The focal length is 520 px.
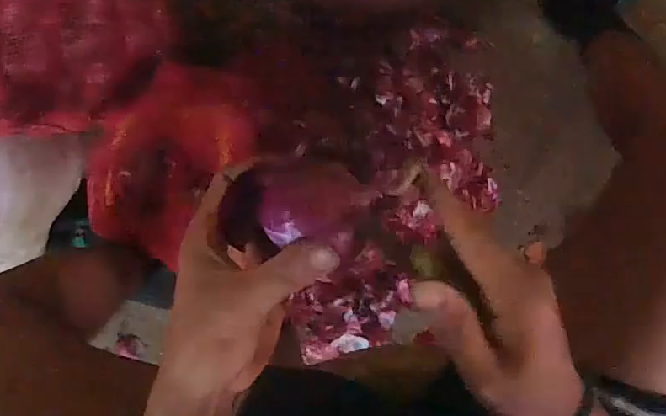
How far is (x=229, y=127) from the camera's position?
20.87 inches

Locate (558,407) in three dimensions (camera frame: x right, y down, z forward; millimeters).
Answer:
(122, 102, 244)

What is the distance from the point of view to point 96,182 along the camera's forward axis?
0.610 metres

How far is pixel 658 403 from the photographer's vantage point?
0.344m

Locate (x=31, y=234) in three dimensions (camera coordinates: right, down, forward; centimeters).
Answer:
(-45.8, 2.2, 70.0)

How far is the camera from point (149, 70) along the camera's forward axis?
0.581 metres

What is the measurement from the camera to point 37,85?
456 mm

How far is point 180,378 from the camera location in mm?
273

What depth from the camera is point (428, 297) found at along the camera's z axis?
0.811ft

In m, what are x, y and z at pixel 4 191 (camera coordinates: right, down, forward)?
(-0.444, -0.042, 0.609)

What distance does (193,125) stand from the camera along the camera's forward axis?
1.640ft

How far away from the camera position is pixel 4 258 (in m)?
0.666
